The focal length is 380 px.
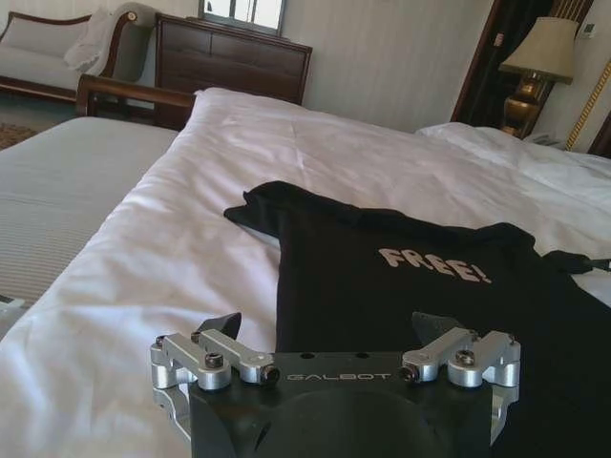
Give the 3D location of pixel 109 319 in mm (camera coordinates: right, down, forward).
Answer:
(-171, 73, 323)

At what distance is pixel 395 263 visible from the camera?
508mm

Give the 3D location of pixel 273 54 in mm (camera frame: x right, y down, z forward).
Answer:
(-253, -1359, 2828)

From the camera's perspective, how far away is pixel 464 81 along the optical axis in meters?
3.51

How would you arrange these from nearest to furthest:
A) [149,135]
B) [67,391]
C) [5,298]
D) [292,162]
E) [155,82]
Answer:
[67,391], [5,298], [292,162], [149,135], [155,82]

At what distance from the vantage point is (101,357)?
11.38 inches

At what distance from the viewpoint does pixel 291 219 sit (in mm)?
535

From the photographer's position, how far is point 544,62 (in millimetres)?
2182

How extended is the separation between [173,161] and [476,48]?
354.9 centimetres

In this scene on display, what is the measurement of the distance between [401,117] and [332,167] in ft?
10.00

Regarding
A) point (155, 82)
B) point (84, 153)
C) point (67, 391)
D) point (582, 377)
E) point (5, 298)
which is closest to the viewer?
point (67, 391)

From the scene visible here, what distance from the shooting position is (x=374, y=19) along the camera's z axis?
3223 millimetres

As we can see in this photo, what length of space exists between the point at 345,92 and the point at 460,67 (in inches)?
43.52

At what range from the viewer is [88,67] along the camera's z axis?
258.1 cm

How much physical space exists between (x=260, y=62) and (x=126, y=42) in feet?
3.04

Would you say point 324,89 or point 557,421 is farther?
point 324,89

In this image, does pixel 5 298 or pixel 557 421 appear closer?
pixel 557 421

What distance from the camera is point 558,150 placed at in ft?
4.92

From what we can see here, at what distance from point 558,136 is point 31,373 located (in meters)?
2.85

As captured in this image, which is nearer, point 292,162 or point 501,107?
point 292,162

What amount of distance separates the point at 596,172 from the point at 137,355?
53.69 inches

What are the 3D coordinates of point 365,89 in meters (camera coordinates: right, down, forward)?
(0.539, -1.349, 3.477)

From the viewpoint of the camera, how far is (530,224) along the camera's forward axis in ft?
2.72
